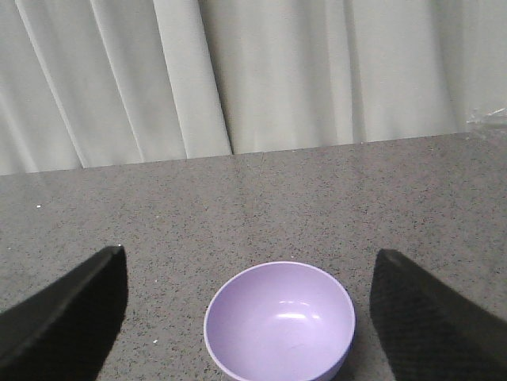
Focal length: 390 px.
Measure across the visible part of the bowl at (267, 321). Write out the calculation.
Real span ≈ 13.0 cm
Edge pixels: (204, 321), (354, 321)
Span in the image = 354 - 204 = 150 px
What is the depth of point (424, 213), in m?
0.532
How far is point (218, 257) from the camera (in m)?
0.519
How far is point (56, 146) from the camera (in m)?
0.826
